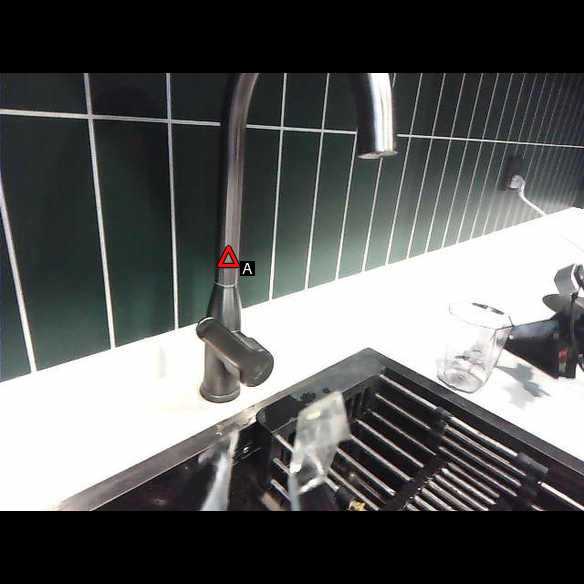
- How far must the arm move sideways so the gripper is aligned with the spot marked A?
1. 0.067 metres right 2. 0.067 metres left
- 2.
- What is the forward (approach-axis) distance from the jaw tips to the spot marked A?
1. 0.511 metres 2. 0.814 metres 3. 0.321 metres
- 3.
